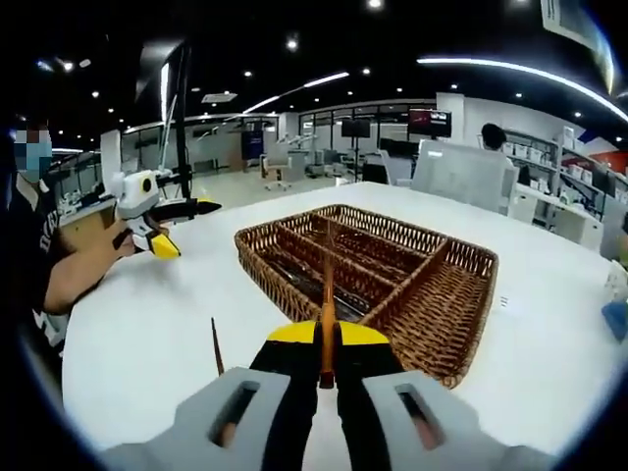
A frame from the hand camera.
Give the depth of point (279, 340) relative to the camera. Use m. 0.085
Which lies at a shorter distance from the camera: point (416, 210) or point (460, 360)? point (460, 360)
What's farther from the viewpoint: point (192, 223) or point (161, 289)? point (192, 223)
